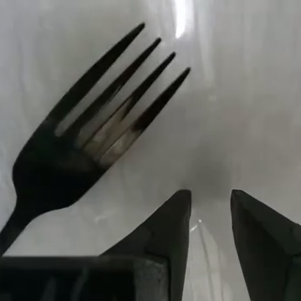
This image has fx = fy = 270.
Input: what sideways move puts the gripper in line with the dark grey-black fork at (83,142) in centimeters?
Output: 4.2 cm left.
